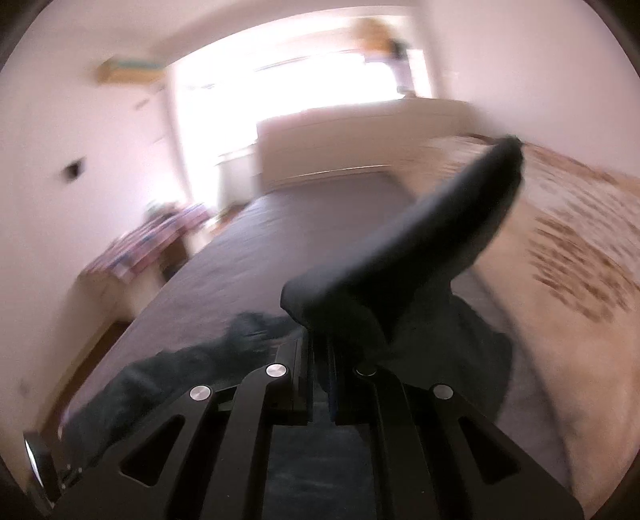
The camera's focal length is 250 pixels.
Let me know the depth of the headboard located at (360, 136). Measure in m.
1.73 m
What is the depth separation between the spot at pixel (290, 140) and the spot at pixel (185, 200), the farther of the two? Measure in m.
0.79 m
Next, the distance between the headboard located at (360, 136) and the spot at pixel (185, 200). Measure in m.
2.12 m
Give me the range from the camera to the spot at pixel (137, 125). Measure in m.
1.68 m
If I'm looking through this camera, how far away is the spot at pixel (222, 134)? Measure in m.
3.09 m
